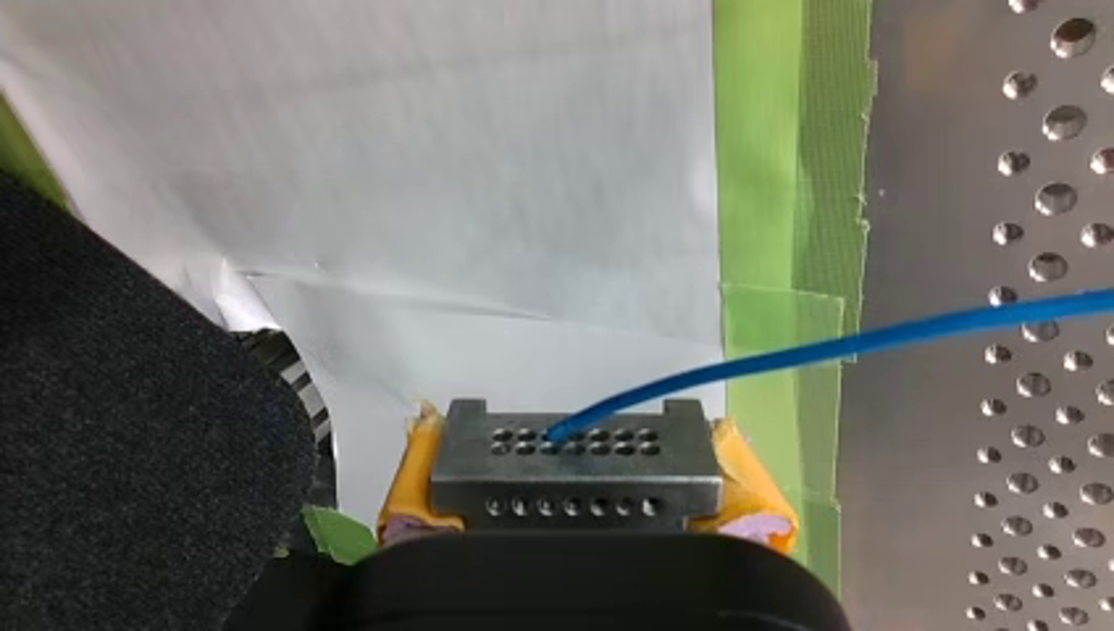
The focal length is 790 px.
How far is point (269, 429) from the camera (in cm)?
45.7
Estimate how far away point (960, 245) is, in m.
0.221
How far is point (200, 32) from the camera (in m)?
0.324
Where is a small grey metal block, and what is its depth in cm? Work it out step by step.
Location: (629, 479)
Endpoints: (437, 465), (715, 465)
Size in pixels = 715 - 437 = 278 px
True size ≈ 3.8 cm
Depth = focal length × true size / size in pixels = 790 × 3.8 / 278 = 10.8 cm
